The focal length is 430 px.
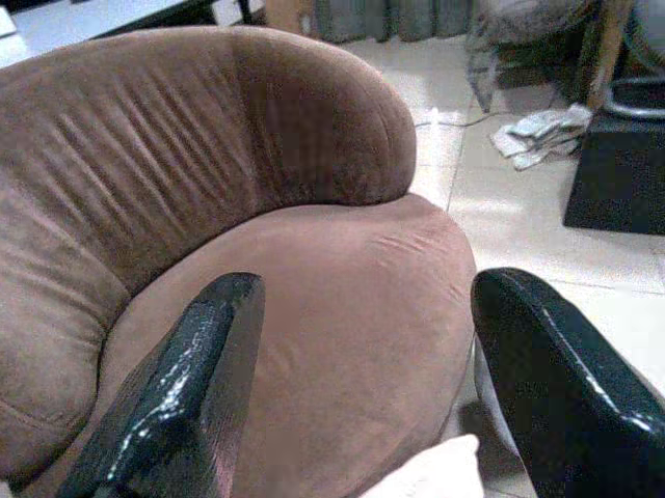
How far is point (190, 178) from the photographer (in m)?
0.79

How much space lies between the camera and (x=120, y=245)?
0.72 m

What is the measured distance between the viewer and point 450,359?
1.963ft

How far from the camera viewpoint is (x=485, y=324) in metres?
0.10

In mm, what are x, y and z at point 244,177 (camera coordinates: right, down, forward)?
(-176, -140, 844)

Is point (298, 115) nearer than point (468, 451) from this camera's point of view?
No

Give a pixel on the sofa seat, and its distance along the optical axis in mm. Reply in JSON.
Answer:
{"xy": [333, 310], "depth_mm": 627}

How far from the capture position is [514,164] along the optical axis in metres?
1.51

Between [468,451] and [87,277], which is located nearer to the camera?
[468,451]

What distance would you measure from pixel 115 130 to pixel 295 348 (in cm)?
48.4

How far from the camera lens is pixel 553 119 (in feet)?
4.99

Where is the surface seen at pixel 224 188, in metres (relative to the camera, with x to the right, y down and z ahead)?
(-0.212, -0.117, 0.830)

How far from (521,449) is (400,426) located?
0.49 meters

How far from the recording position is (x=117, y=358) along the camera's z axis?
640 millimetres

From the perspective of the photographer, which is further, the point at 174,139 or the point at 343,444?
the point at 174,139

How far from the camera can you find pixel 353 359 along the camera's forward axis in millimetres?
566

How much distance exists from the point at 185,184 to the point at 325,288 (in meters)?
0.34

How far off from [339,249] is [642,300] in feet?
2.56
